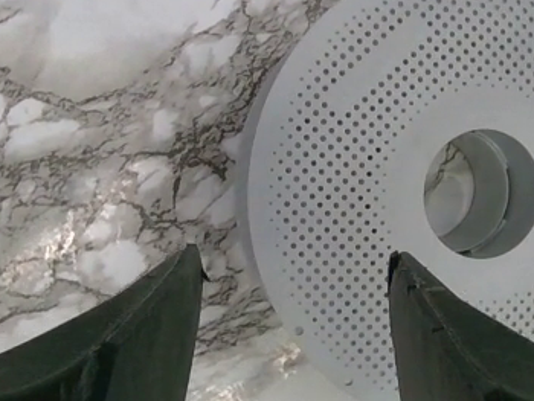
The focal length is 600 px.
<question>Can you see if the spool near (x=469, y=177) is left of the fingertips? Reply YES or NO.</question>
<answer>NO</answer>
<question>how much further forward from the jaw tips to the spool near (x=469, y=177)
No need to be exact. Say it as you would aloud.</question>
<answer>Thirteen centimetres</answer>
